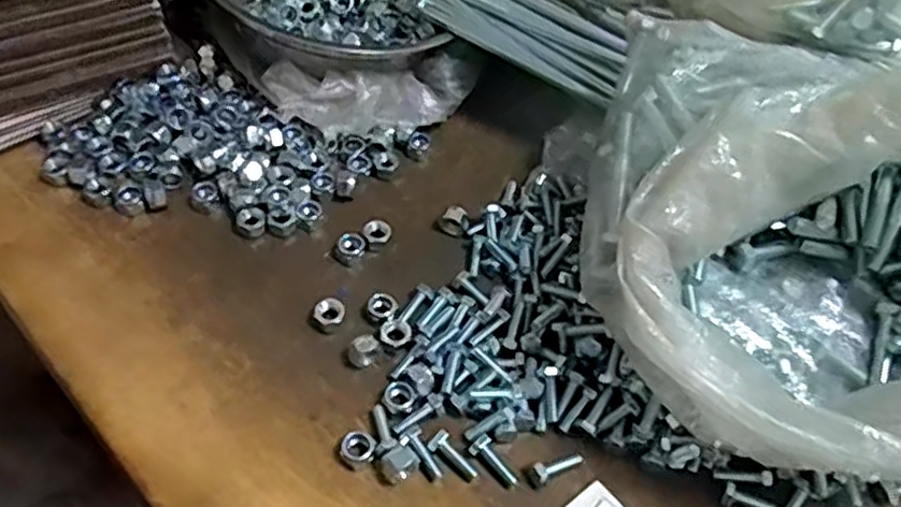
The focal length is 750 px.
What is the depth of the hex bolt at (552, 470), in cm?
40.1
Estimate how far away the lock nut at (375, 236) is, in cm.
49.1
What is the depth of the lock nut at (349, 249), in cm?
48.4
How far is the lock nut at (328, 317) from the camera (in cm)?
45.1
